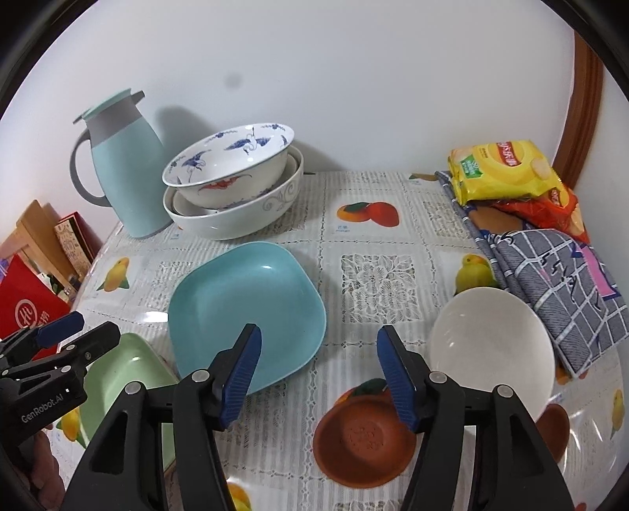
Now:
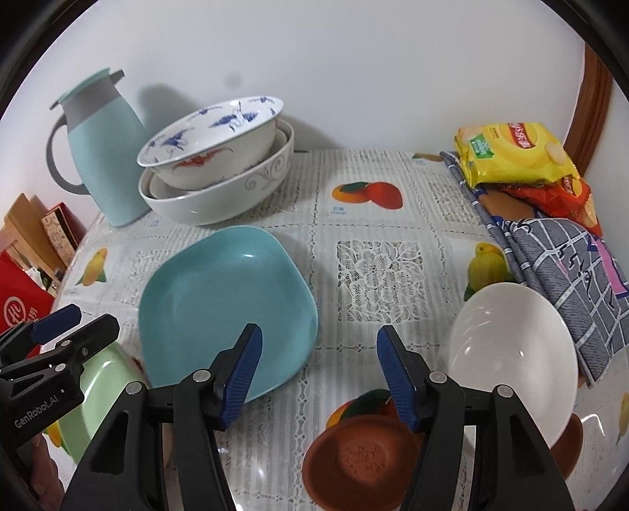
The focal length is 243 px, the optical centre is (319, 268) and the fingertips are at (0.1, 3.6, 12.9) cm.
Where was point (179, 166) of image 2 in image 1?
[205, 188]
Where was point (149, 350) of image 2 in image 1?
[177, 348]
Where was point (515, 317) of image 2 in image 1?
[493, 317]
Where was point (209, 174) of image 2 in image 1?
[231, 195]
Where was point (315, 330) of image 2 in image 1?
[323, 329]
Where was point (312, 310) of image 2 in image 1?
[321, 313]
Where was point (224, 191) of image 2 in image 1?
[244, 211]
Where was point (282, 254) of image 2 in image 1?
[295, 265]
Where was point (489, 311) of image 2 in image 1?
[469, 311]
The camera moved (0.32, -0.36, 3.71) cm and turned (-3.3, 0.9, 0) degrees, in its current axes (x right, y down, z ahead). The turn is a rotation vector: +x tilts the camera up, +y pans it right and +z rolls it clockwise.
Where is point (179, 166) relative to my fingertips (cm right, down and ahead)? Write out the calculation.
Match in image 1: (205, 188)
Lens distortion: too large to triangulate
Estimated depth ≈ 17.7 cm
Right of the camera ≈ -12.5 cm
Down from the camera ≈ -9.1 cm
Offset = (right, down, depth) - fingertips = (-12.5, -9.1, 17.7) - (0.1, 3.6, 12.9) = (-12.6, -12.7, 4.8) cm
Between the fingers? no
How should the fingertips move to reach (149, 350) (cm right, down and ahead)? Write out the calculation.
Match in image 1: (177, 348)
Lens distortion: too large to triangulate
Estimated depth ≈ 14.8 cm
Right of the camera ≈ -13.3 cm
Down from the camera ≈ 6.5 cm
Offset = (right, down, depth) - fingertips = (-13.3, 6.5, 14.8) - (0.1, 3.6, 12.9) = (-13.4, 2.9, 1.9) cm
Between the fingers? no
